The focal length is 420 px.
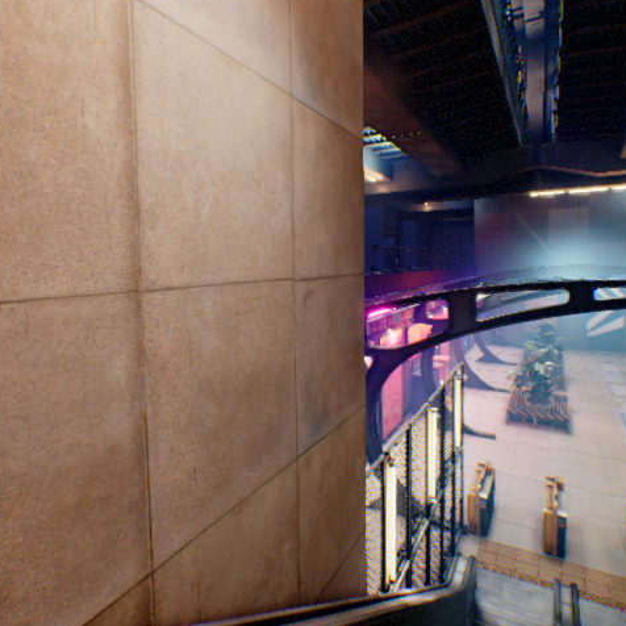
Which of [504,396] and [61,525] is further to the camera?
[504,396]

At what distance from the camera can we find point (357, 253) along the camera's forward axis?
4.58 m

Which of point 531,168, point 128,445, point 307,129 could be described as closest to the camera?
point 128,445

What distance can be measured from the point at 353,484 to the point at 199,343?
9.77 feet

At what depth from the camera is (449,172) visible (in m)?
28.8

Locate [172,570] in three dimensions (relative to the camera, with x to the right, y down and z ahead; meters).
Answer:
(-0.79, 1.46, 2.54)

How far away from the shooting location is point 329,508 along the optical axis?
4272mm

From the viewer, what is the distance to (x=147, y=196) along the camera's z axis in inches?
87.0

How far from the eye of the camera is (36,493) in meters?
1.85

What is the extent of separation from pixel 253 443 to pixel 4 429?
1.68m

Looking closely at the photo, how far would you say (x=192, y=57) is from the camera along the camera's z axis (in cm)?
241

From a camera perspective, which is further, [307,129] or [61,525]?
[307,129]

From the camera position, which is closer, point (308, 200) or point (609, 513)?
point (308, 200)

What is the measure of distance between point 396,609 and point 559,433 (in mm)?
17296

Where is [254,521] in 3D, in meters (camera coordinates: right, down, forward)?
(-0.42, 1.51, 3.20)

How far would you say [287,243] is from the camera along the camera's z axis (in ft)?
11.1

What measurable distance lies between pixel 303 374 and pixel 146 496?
1.64 metres

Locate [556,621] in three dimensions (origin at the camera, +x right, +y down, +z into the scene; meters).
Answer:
(3.83, 4.80, 6.79)

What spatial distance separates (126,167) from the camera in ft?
6.86

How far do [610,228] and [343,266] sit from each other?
127 feet

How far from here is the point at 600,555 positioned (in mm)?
11064

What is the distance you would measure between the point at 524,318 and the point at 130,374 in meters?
10.6

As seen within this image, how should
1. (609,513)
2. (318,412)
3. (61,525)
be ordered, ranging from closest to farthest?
(61,525)
(318,412)
(609,513)
